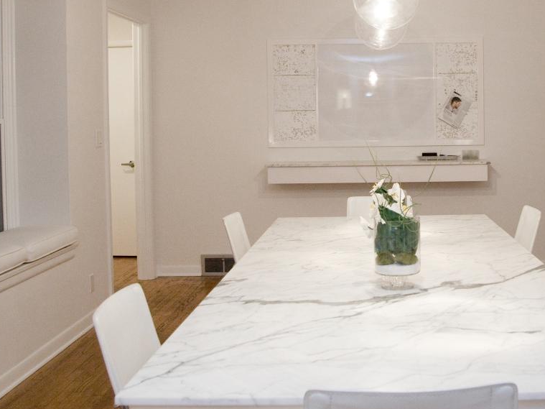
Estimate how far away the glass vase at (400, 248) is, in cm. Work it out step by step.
Endpoints: (397, 219), (397, 288)
True span ≈ 23.2 cm
Apparent span = 288 - 219 = 69 px
Focal length ≈ 620 px
Depth = focal length · true span / apparent span = 620 · 23.2 / 69 = 208.5 cm
